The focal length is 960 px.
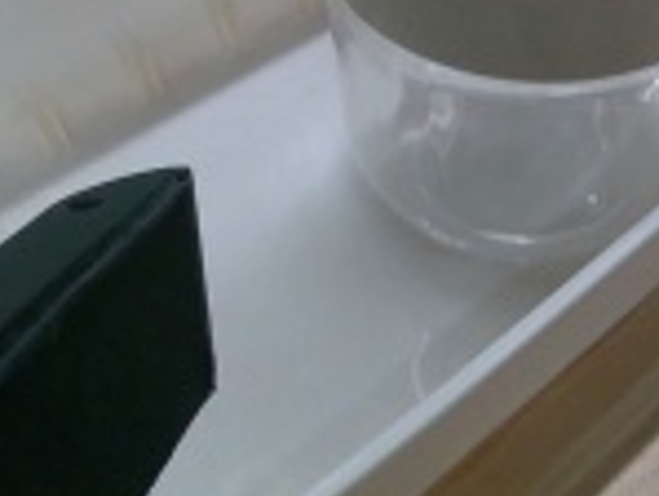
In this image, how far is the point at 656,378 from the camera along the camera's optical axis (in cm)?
19.8

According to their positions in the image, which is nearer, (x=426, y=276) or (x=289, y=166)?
(x=426, y=276)

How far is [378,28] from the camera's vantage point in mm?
158

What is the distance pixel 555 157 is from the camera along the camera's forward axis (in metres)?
0.17

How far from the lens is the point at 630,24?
0.14 m

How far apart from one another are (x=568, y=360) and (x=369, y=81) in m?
0.07

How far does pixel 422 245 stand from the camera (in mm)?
224

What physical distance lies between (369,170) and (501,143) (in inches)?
1.78

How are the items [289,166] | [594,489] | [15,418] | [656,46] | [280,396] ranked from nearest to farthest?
[15,418]
[656,46]
[594,489]
[280,396]
[289,166]

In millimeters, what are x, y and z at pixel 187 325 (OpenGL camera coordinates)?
(-12, -7, -94)

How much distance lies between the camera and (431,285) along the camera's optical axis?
0.715 ft

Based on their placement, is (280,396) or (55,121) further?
(55,121)

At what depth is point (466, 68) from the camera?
0.494 ft

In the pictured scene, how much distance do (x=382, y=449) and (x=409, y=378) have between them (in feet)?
0.21

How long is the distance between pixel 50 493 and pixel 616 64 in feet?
0.34

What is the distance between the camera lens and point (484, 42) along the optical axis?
14.5 cm

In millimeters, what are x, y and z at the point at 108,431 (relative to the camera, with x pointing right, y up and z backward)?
(-16, -14, -83)

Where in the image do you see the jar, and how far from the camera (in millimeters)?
(537,121), 158 millimeters
